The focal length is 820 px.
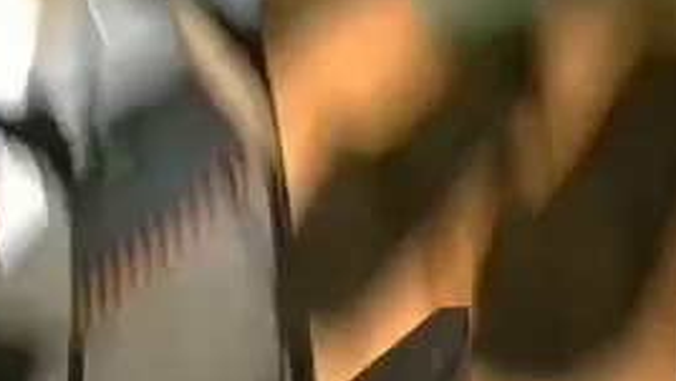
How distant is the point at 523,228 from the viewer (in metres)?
0.517

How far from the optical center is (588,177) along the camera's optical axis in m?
0.497

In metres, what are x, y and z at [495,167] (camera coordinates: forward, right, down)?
(0.553, 0.109, -0.016)

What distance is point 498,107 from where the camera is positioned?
0.558 metres

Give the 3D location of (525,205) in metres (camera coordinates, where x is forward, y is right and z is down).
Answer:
(0.522, 0.123, 0.010)

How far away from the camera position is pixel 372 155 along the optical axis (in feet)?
2.032

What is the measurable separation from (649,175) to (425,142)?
0.171m

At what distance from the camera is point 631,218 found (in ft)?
1.524

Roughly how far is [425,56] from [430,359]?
0.557m

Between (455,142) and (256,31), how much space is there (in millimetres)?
310

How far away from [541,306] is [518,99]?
15.4cm

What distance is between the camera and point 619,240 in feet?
1.521

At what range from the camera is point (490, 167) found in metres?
0.557

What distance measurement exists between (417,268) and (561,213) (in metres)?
0.113

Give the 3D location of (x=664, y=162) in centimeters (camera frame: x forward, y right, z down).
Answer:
(46.4, 19.5, -1.7)

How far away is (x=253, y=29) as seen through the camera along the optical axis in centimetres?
80.2

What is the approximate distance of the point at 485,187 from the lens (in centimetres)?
55.3
